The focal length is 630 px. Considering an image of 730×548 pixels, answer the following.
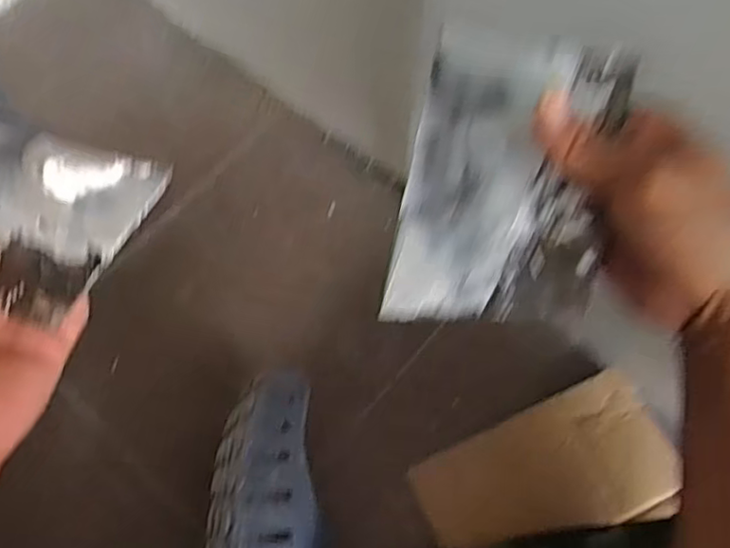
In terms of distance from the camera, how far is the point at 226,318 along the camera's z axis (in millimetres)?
653

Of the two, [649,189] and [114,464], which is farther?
[114,464]

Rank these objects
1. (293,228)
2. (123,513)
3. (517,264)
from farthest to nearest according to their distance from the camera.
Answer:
(293,228) > (123,513) > (517,264)

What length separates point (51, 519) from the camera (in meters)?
0.593

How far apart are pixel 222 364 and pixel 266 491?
0.194 metres

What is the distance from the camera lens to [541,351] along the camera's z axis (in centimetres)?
60.7

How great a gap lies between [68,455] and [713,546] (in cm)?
55.4

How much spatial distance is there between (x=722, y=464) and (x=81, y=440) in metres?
0.558

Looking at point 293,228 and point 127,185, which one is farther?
point 293,228

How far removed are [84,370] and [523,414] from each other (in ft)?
1.435

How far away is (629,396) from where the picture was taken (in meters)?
0.577

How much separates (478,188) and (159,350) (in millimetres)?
447

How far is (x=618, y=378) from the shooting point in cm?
58.4

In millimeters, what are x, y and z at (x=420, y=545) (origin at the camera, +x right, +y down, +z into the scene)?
(49, 238, 555)

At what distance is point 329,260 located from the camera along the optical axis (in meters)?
0.651

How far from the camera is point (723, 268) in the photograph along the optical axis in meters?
0.253

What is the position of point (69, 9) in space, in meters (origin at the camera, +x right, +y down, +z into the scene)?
(-0.379, -0.339, 0.815)

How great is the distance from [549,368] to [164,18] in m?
0.632

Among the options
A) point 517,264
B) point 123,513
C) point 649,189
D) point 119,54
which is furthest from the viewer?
point 119,54

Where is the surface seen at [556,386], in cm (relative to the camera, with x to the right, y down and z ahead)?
(18.2, 10.7, 60.2)

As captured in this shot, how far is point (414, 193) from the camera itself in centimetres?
32.3

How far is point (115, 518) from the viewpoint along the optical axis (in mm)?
594

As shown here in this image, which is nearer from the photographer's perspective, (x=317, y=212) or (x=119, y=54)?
(x=317, y=212)
